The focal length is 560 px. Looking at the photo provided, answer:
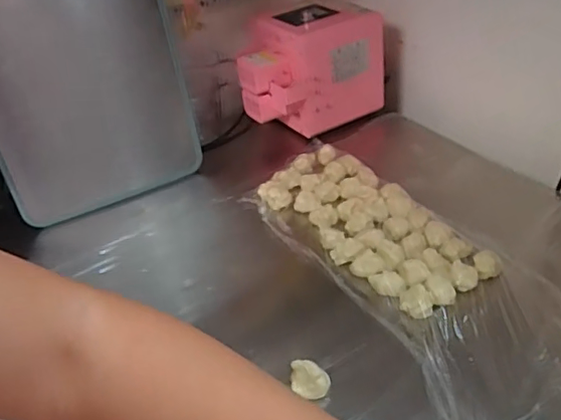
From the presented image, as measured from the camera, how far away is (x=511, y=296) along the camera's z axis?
2.107 feet

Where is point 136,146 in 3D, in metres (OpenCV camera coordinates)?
(-0.224, -0.099, 0.873)

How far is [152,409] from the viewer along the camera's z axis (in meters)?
0.259

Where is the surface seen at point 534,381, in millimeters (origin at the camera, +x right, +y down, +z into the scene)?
(243, 164, 535)

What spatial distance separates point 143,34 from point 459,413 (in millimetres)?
643

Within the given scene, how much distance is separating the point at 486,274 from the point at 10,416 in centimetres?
53.4

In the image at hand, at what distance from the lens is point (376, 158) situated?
92.4 centimetres

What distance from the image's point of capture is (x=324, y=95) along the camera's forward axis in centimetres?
92.9

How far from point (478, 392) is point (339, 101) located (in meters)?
0.562

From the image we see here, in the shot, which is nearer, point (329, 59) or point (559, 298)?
point (559, 298)

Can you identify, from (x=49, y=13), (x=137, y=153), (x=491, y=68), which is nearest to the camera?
(x=49, y=13)

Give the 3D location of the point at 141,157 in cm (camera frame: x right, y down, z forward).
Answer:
(-21.9, -8.3, 88.3)

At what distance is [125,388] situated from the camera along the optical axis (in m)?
0.260

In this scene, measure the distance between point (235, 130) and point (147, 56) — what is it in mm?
256

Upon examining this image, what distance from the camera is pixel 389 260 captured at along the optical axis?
69.1cm

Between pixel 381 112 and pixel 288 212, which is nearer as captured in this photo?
pixel 288 212

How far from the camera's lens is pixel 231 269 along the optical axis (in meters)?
0.782

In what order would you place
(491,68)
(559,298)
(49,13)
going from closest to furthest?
(559,298), (49,13), (491,68)

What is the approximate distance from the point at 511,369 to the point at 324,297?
76.2cm

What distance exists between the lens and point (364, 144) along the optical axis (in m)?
0.957

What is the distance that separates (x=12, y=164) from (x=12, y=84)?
4.67 inches

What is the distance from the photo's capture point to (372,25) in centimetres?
92.8

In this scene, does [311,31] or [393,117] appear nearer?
[311,31]
